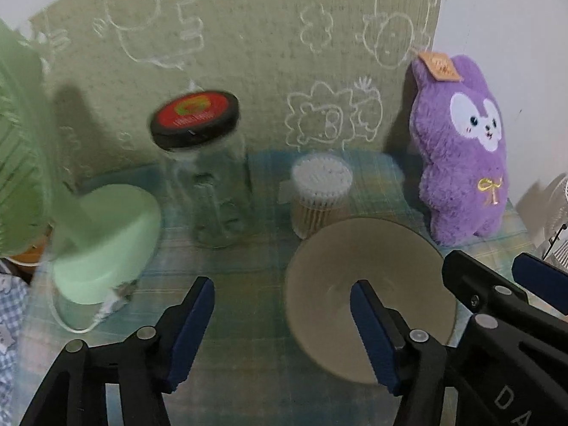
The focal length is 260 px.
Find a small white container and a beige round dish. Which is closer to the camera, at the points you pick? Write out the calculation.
Small white container: pixel (321, 178), depth: about 22.7 cm
Beige round dish: pixel (383, 253), depth: about 19.7 cm
Depths: 19.7 < 22.7
Closer to the camera: beige round dish
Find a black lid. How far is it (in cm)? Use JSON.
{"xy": [196, 118], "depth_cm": 16.9}
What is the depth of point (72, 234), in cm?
22.7
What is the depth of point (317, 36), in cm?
23.1
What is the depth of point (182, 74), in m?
0.25
